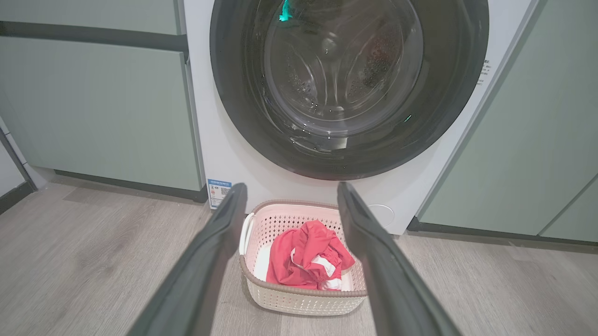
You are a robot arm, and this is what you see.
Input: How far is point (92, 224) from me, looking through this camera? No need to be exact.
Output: 66 centimeters
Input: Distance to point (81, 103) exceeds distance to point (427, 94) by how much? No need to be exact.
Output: 11 centimeters
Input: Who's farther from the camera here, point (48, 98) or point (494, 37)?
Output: point (48, 98)
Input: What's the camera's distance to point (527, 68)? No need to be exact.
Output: 43 centimeters
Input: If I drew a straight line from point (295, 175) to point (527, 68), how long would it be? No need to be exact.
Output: 55 centimeters
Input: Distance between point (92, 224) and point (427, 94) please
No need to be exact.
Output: 95 centimeters
